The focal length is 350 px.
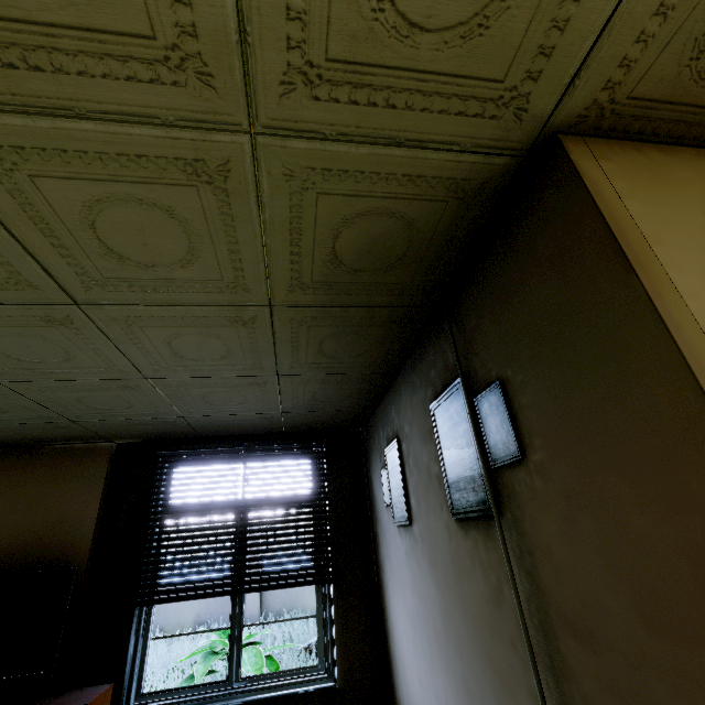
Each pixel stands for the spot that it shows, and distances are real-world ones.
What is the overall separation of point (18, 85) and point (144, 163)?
0.33m

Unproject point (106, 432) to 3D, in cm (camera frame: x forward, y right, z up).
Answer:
(384, -268, -87)

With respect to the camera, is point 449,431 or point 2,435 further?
point 2,435

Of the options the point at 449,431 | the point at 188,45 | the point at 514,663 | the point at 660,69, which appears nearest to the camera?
the point at 188,45

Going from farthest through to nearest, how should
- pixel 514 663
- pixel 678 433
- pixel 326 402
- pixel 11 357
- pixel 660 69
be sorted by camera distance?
pixel 326 402 → pixel 11 357 → pixel 514 663 → pixel 660 69 → pixel 678 433

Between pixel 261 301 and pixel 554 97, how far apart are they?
1.54 metres

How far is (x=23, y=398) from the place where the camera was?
286 cm

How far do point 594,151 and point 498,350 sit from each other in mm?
810

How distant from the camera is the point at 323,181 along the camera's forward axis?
1.35 metres

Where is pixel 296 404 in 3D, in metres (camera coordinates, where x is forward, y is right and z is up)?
(3.60, -0.57, -0.53)

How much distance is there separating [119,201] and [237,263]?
1.68 ft

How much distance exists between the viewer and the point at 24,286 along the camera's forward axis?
1.71m

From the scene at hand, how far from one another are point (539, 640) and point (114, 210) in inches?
92.7

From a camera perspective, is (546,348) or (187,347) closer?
(546,348)

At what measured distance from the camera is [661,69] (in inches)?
43.5

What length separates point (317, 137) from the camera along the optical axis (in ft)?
3.92

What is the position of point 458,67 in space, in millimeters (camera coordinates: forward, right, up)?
(1050, 317, 848)

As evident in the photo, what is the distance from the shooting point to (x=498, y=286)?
160 cm

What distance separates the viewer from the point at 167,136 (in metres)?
1.15

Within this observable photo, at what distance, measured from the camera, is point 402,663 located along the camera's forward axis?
3137mm

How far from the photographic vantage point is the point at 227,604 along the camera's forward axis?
8.70 metres

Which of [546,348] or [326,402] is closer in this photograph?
[546,348]

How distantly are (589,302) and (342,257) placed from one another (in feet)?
3.46
